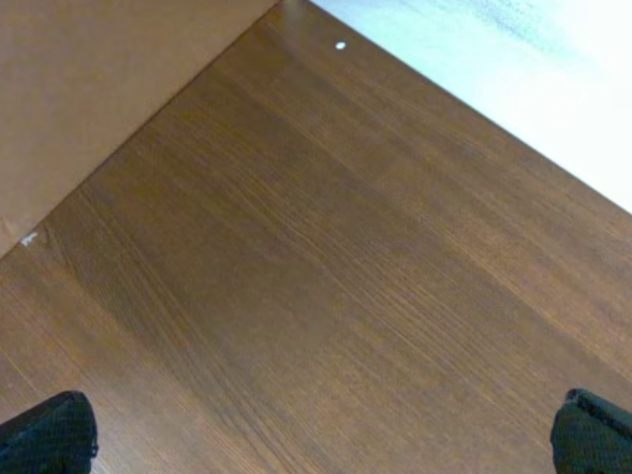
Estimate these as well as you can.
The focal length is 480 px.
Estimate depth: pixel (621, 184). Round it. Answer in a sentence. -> Pixel (621, 184) sits about 46 centimetres away.
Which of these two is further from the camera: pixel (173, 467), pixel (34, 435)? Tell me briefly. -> Probably pixel (173, 467).
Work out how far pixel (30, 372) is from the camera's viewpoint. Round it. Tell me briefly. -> 47 centimetres from the camera.
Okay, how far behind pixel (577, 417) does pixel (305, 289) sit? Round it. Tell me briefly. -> Approximately 39 centimetres.
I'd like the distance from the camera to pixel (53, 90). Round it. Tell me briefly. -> Estimated at 44 centimetres.
